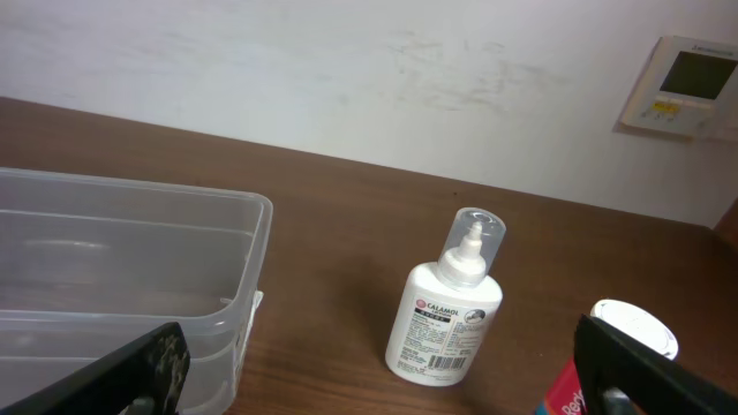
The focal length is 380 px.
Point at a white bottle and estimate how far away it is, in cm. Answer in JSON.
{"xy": [452, 295], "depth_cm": 23.9}
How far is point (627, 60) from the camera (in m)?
0.523
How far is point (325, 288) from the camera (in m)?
0.357
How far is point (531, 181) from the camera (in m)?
0.622
